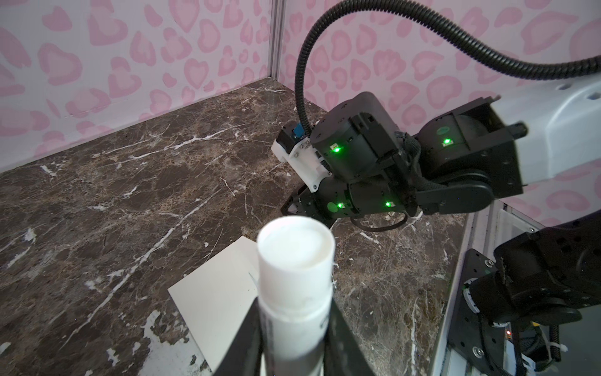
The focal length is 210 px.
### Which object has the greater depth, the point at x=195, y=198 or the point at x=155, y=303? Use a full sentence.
Of the point at x=195, y=198 and the point at x=155, y=303, the more remote from the camera is the point at x=195, y=198.

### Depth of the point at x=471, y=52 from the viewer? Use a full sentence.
Seen from the camera, the point at x=471, y=52 lies at a depth of 132 mm.

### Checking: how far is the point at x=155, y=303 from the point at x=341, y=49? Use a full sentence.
Measured in 3D, the distance from the point at x=155, y=303 to the point at x=341, y=49 is 702 mm.

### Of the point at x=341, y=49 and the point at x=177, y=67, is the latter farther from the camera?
no

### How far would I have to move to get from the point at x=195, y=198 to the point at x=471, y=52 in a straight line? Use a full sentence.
The straight-line distance between the point at x=195, y=198 and the point at x=471, y=52 is 408 mm.

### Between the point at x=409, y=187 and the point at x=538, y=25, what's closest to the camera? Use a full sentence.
Between the point at x=538, y=25 and the point at x=409, y=187, the nearer to the camera turns out to be the point at x=409, y=187.

